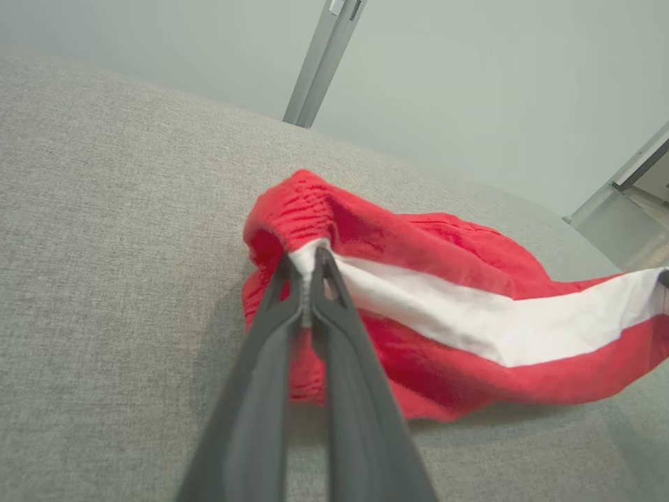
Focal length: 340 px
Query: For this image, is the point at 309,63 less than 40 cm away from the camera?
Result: no
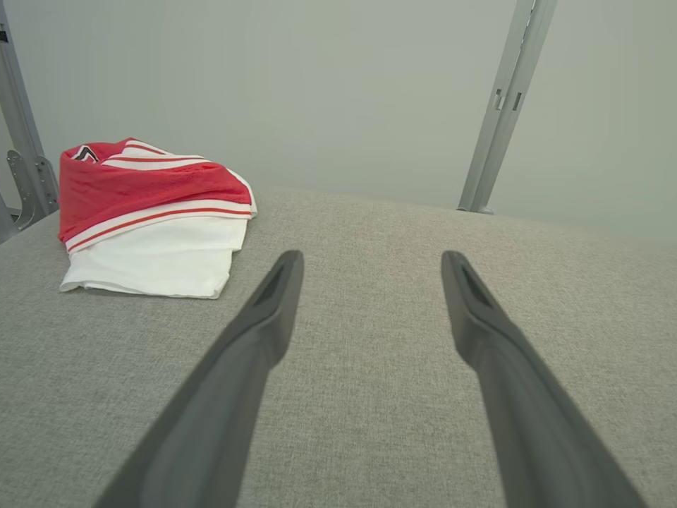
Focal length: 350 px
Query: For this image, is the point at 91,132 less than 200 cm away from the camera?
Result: yes
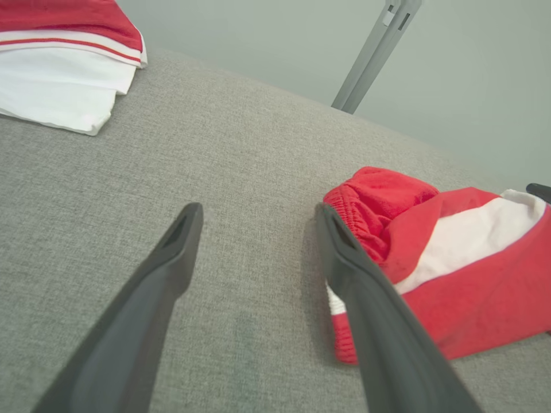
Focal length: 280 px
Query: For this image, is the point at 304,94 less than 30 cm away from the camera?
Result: no
